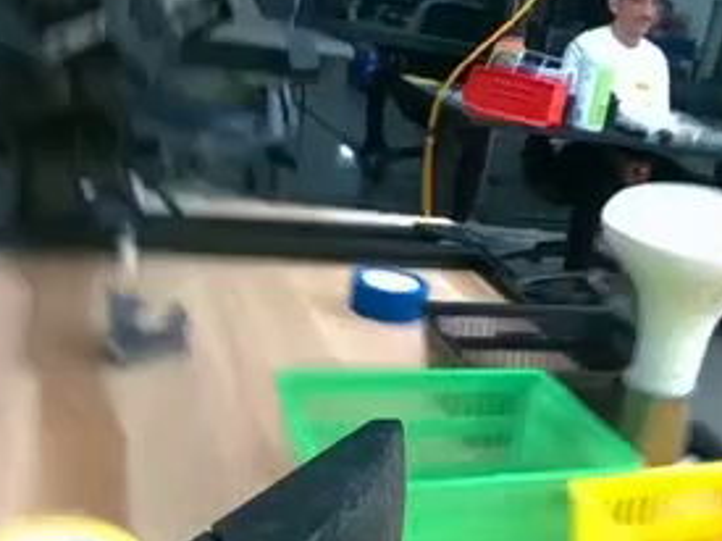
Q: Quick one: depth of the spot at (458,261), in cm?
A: 83.1 centimetres
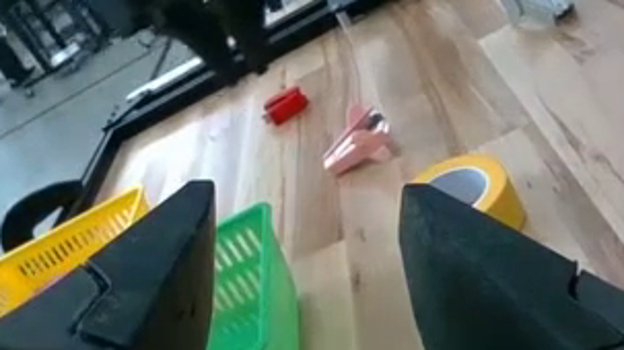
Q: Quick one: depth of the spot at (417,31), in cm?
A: 63.8 centimetres
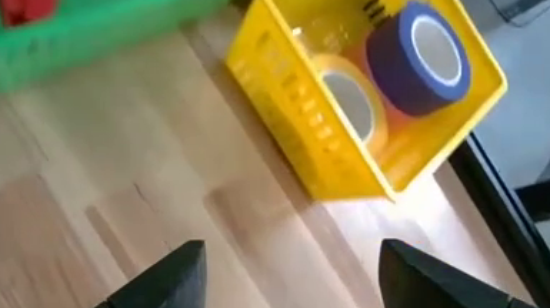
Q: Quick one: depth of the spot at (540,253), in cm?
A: 32.4 centimetres
